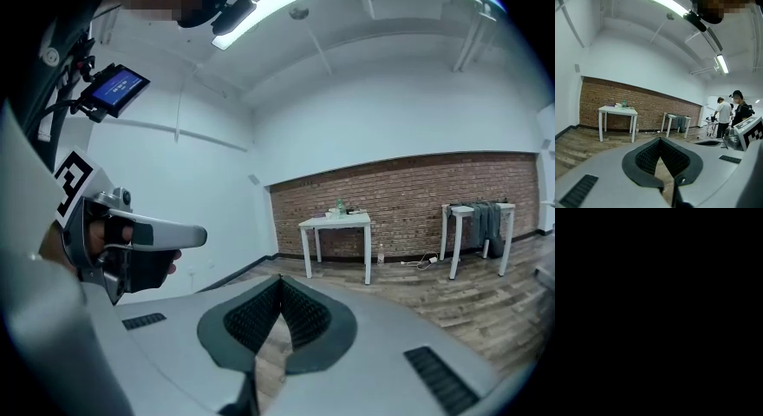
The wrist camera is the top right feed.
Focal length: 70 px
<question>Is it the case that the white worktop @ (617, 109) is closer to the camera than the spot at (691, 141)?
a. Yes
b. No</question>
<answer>a. Yes</answer>
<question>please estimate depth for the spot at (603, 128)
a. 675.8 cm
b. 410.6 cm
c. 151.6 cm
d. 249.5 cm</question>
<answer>c. 151.6 cm</answer>
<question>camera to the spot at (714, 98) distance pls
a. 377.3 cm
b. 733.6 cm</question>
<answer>a. 377.3 cm</answer>
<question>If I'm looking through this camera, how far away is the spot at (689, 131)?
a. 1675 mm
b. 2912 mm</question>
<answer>b. 2912 mm</answer>
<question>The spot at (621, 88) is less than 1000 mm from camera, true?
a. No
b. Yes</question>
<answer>a. No</answer>
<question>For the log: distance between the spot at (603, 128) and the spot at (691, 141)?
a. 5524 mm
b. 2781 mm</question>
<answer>b. 2781 mm</answer>
